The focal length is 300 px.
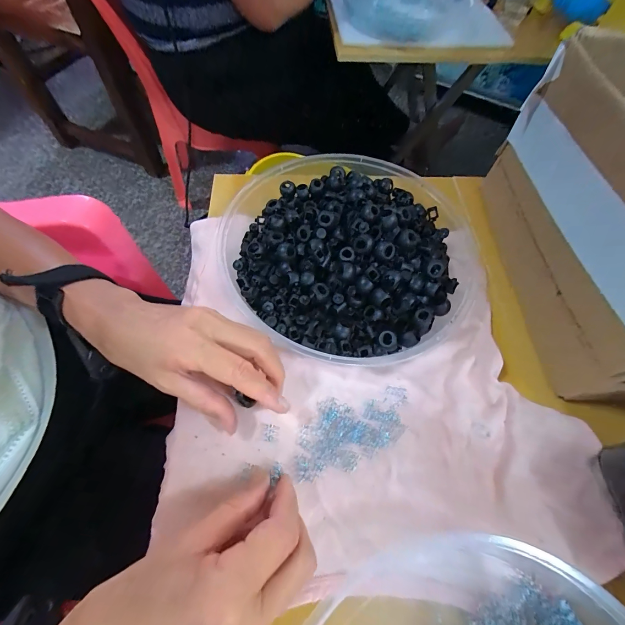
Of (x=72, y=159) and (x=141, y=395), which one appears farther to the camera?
(x=72, y=159)

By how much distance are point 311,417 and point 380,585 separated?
4.43 inches

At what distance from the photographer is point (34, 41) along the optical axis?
848 millimetres

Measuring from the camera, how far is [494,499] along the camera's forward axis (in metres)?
0.220

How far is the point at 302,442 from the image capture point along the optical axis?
23.4 centimetres

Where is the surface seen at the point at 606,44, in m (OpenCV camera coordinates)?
(0.256, -0.233, 0.265)

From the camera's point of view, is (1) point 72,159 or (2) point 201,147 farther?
(1) point 72,159

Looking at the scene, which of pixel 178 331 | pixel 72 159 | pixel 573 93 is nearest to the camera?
pixel 178 331

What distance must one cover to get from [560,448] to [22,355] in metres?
0.469

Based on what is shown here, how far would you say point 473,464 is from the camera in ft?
0.763

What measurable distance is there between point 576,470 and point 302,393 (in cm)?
21.5

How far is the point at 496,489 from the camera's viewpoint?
22.4 cm

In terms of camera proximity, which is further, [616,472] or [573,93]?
[573,93]

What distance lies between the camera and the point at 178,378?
0.214 meters

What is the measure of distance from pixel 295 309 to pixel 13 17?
49.78 inches

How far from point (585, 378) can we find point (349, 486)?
203mm

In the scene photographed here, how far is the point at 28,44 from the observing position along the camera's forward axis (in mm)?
850

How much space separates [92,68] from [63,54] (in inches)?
17.53

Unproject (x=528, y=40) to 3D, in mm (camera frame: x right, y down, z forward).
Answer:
(404, -506, 569)

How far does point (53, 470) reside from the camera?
357 mm

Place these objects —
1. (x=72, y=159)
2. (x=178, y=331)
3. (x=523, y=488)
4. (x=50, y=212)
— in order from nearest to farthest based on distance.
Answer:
(x=178, y=331) → (x=523, y=488) → (x=50, y=212) → (x=72, y=159)

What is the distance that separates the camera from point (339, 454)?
0.230 m

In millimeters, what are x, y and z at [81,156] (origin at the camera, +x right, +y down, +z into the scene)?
(-774, -523, 1022)
